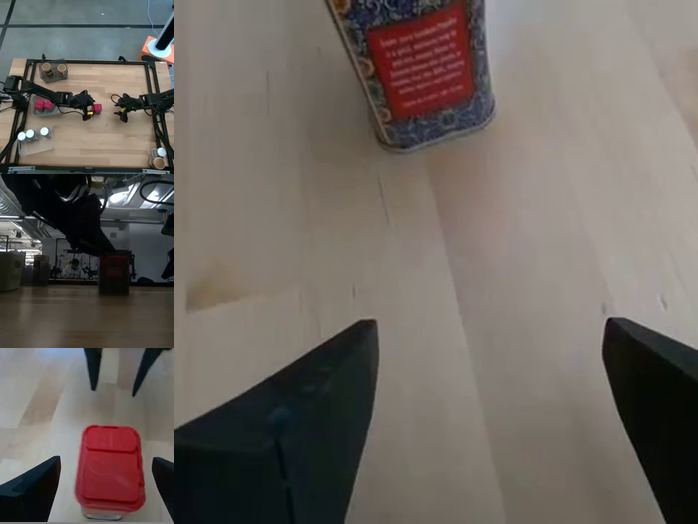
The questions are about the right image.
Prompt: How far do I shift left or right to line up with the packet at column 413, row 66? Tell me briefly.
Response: From here, 2.2 cm to the left.

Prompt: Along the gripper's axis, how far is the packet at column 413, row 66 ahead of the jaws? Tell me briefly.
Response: Something like 6.2 cm.

